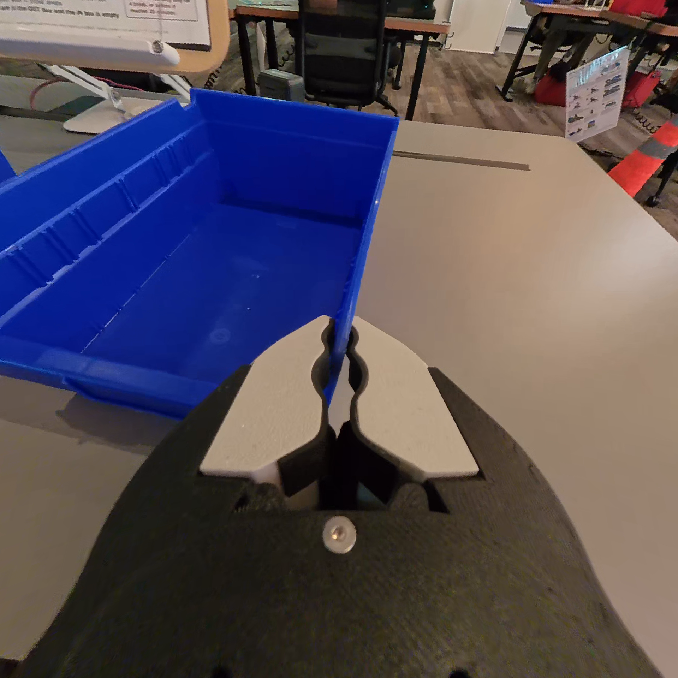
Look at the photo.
Quick one: depth of the office chair at (x=343, y=51)?
[1] 1.629 m
[2] 3.288 m
[3] 2.314 m
[4] 1.146 m
Answer:
1
Who's closer to the camera, the point at (x=250, y=437) or the grey desk at (x=513, y=293)?
[1] the grey desk at (x=513, y=293)
[2] the point at (x=250, y=437)
Answer:
2
depth of the clipboard stand at (x=110, y=44)
[1] 0.224 m
[2] 0.327 m
[3] 0.154 m
Answer:
2
Depth estimate for the point at (x=137, y=343), please.
[1] 0.147 m
[2] 0.221 m
[3] 0.333 m
Answer:
2
In this image, which is closer: the point at (x=260, y=277) or the point at (x=396, y=170)?
[1] the point at (x=260, y=277)
[2] the point at (x=396, y=170)
Answer:
1
Let me know the depth of the empty blue bin at (x=293, y=154).
[1] 0.304 m
[2] 0.656 m
Answer:
1
